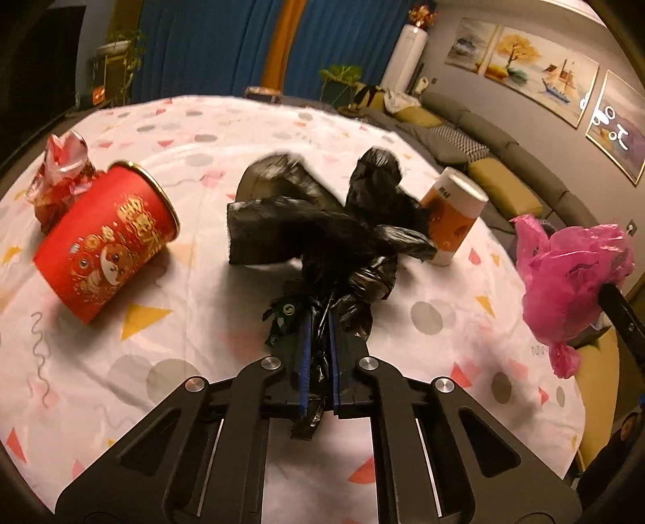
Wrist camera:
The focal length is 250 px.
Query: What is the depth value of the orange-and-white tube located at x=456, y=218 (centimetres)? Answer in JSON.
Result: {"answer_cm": 20.1}
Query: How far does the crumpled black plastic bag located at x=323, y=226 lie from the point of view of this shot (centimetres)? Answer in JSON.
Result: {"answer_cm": 12.6}
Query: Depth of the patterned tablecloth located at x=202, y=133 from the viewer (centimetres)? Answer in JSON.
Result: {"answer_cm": 29.2}
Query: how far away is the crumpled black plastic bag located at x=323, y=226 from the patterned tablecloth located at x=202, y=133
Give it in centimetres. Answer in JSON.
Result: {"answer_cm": 28.8}
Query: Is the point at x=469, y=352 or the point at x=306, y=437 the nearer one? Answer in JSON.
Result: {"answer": "point at x=306, y=437"}
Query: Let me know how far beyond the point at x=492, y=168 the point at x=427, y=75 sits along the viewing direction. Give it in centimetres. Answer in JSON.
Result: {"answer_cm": 94.1}
